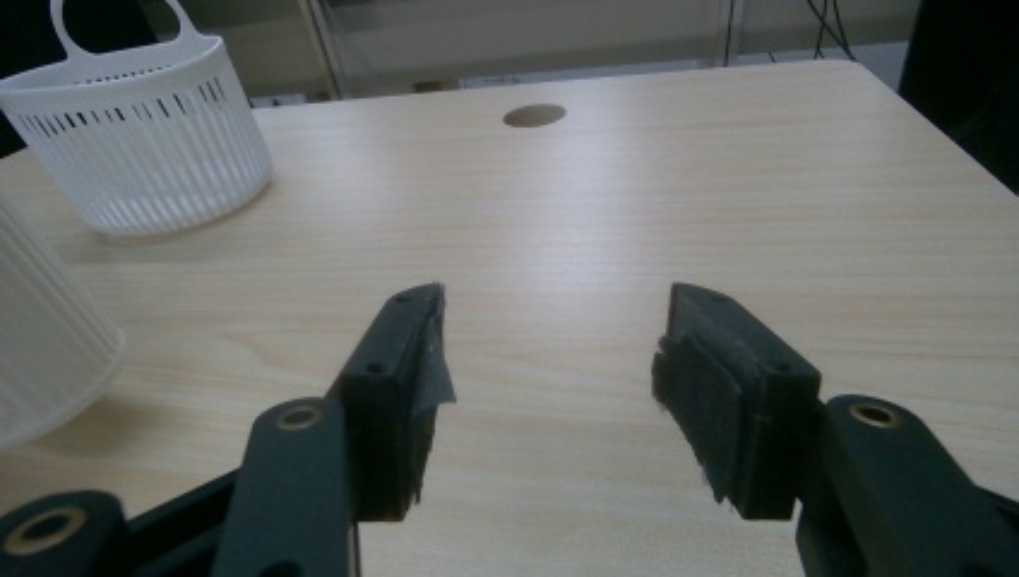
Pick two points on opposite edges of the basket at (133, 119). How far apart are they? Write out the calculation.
Real span ≈ 13.1 cm
Edge pixels: (51, 173), (224, 46)
Apparent span = √((224 - 51)² + (173 - 46)²) = 215 px
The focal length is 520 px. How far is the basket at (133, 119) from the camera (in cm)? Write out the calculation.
Depth = focal length · real span / apparent span = 520 · 13.1 / 215 = 31.7 cm
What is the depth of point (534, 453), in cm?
17.6
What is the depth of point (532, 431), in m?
0.183
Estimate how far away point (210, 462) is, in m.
0.189
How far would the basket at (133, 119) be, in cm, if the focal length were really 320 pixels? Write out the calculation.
Depth = focal length · real span / apparent span = 320 · 13.1 / 215 = 19.5 cm
